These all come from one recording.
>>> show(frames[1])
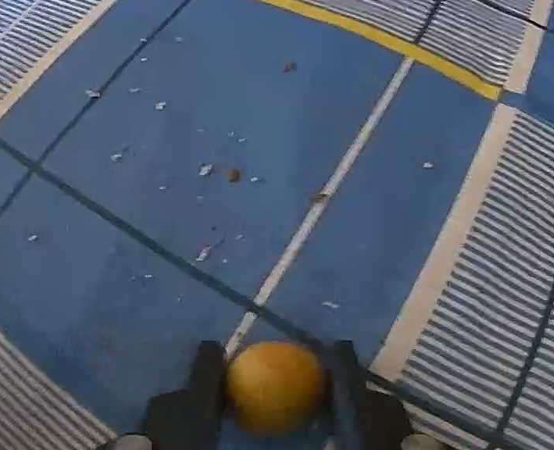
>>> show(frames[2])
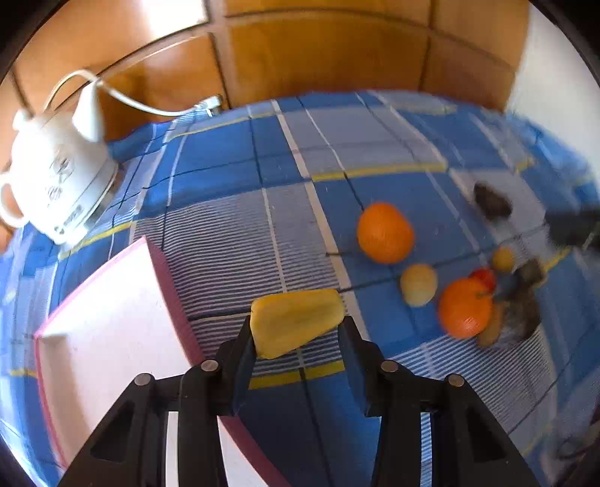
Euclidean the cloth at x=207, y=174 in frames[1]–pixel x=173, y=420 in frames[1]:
8cm
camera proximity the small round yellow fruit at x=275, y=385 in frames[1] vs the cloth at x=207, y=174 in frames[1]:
the small round yellow fruit
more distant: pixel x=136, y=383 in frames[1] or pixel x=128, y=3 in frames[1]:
pixel x=128, y=3 in frames[1]
